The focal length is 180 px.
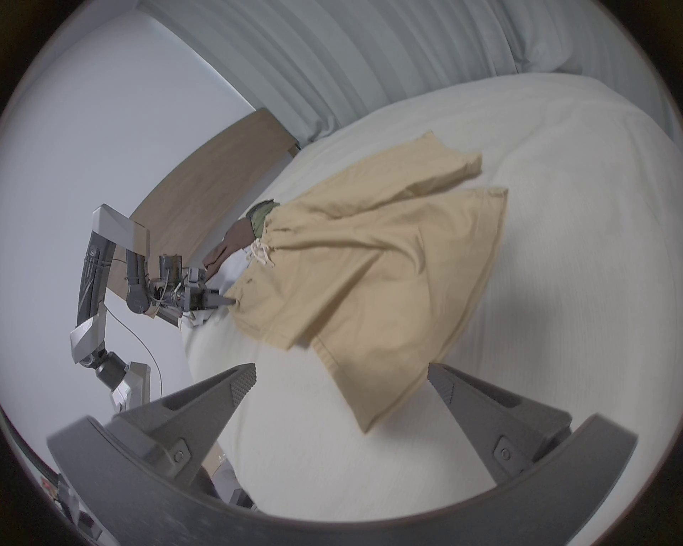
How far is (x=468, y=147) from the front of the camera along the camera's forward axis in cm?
22.9

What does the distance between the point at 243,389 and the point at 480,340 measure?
15.3cm

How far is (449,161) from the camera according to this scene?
7.26 inches

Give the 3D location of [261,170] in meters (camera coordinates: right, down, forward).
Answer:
(-0.525, -0.687, 1.076)

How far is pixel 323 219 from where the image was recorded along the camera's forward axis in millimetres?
298

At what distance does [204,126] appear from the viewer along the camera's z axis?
0.81m

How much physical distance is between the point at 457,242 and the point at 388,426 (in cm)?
16.4

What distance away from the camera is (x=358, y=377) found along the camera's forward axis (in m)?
0.14

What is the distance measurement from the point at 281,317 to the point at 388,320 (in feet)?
0.42

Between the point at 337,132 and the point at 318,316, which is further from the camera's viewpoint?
the point at 337,132

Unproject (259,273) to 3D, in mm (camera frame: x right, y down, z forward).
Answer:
(-162, 0, 351)

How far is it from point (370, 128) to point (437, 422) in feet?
2.88

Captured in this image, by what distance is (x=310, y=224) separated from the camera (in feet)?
1.02

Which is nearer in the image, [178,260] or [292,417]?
[292,417]

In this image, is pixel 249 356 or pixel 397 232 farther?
pixel 249 356

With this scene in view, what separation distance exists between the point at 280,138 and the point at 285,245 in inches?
50.65

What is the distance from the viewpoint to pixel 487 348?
10.3 centimetres

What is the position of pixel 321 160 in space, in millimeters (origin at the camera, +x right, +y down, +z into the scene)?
(-77, -461, 677)

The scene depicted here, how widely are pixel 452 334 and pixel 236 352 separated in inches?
12.49

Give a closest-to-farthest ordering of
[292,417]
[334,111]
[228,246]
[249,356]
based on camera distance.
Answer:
[292,417] → [249,356] → [228,246] → [334,111]

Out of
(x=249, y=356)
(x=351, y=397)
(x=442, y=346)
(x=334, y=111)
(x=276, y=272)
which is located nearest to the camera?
(x=442, y=346)

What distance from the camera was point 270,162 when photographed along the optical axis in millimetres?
1117

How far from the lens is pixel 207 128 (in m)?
0.83
